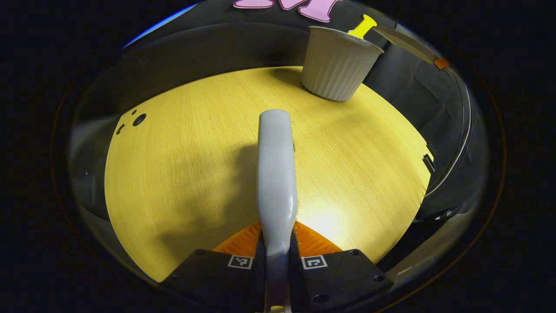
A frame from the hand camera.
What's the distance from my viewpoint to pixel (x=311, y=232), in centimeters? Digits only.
9.8
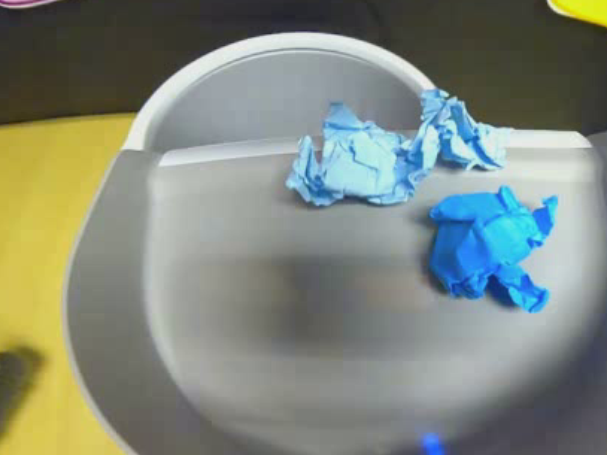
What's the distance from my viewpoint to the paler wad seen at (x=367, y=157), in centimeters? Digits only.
18.0
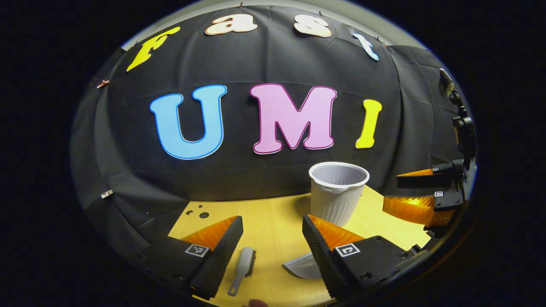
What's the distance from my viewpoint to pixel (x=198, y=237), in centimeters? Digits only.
7.6
